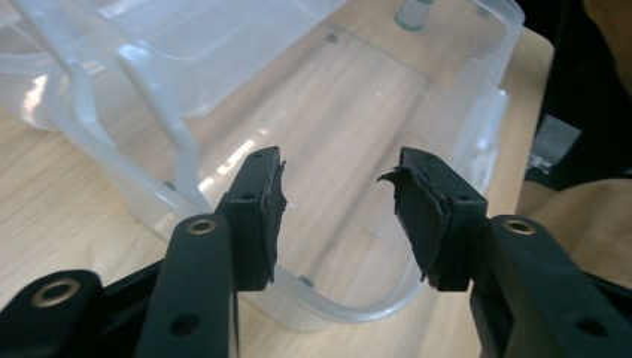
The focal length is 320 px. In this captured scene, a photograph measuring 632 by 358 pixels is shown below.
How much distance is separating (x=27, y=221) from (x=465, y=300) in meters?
0.31

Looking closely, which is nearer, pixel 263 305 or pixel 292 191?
pixel 263 305

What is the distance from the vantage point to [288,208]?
24.9 centimetres

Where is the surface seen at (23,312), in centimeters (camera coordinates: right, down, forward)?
(-4.8, 2.2, 5.3)

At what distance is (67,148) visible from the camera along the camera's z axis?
236 millimetres

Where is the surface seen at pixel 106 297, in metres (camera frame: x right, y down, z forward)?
(-0.041, 0.023, 0.063)

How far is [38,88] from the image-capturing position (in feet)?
0.83

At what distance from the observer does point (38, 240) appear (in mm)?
201

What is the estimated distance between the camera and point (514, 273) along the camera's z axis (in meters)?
0.06

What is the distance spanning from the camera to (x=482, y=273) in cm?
7.7

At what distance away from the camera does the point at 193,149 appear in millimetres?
127

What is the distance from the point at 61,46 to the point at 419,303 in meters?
0.25

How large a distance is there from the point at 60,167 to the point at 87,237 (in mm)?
60

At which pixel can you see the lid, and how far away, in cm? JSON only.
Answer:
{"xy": [160, 112], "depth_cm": 11.4}

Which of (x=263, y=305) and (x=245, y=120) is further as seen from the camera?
(x=245, y=120)

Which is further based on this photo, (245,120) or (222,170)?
(245,120)

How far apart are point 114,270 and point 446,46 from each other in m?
0.43

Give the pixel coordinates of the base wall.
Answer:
(358, 303)

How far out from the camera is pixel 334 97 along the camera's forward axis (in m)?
0.32
